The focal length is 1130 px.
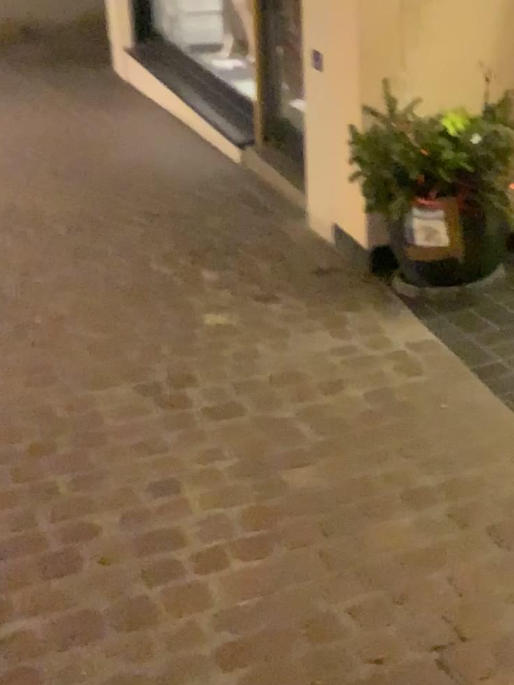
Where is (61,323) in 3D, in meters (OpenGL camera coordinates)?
(-0.63, 0.06, -3.71)

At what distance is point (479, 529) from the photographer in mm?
2363

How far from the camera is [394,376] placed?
10.2 feet

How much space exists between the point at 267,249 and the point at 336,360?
113 centimetres

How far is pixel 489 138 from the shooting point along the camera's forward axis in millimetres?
3374

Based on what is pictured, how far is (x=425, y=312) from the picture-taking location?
352 centimetres

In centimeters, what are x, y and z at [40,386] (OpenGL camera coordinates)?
(-61, -12, -326)

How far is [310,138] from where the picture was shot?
394 centimetres

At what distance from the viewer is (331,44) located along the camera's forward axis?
3.69 m

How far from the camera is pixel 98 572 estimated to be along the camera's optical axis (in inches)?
93.2

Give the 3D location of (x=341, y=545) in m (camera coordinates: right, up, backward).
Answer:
(0.18, -0.42, -2.37)

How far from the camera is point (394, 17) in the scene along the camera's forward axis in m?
3.63

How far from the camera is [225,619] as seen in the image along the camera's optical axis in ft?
7.14
